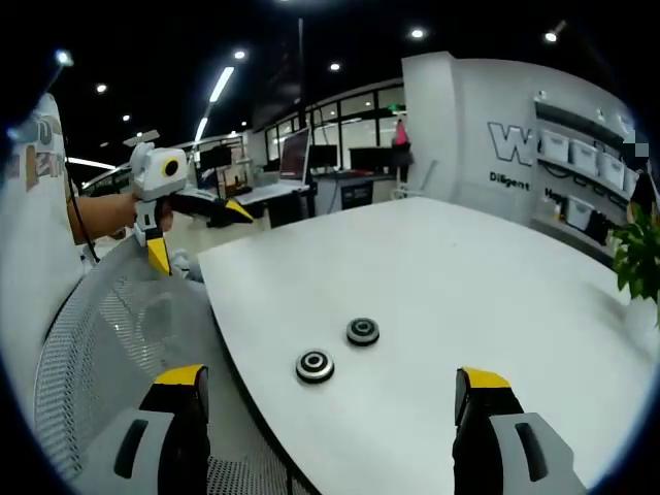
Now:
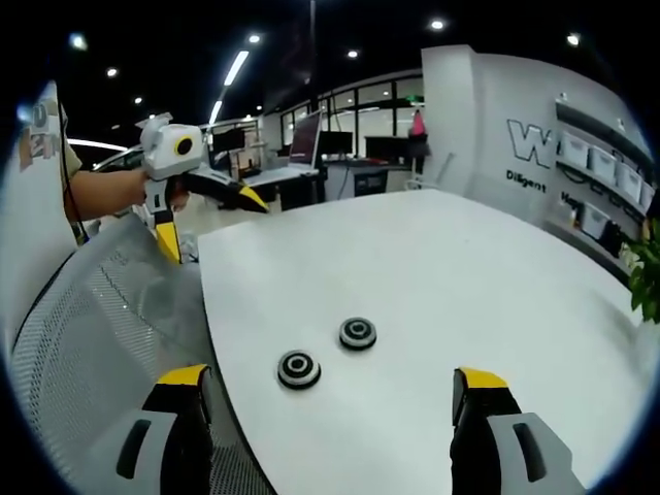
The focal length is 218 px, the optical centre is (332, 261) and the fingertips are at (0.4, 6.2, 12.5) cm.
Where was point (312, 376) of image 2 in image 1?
[326, 371]
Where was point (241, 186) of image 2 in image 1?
[227, 200]
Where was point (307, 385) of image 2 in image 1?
[323, 379]
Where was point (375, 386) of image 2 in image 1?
[384, 377]
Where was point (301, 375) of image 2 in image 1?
[317, 370]
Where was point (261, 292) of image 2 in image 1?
[268, 301]
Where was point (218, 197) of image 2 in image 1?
[204, 213]
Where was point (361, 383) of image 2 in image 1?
[371, 375]
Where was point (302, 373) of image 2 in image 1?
[318, 369]
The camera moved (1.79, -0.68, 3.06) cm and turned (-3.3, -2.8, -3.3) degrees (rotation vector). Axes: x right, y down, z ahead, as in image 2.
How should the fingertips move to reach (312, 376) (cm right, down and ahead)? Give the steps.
Same point in image 1: (326, 371)
Lens distortion: too large to triangulate
Depth by eye ≈ 18.8 cm
Right of the camera ≈ -2.0 cm
Down from the camera ≈ 11.0 cm
From the fingertips = (right, down, depth) − fingertips = (-2.0, 11.0, 18.8) − (0.4, 6.2, 12.5) = (-2.4, 4.8, 6.3) cm
Between the fingers? no
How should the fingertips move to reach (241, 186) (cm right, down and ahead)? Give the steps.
Same point in image 1: (227, 200)
Lens distortion: too large to triangulate
Depth by eye ≈ 26.1 cm
Right of the camera ≈ -12.1 cm
Down from the camera ≈ -10.1 cm
From the fingertips = (right, down, depth) − fingertips = (-12.1, -10.1, 26.1) − (0.4, 6.2, 12.5) = (-12.5, -16.3, 13.6) cm
Between the fingers? no
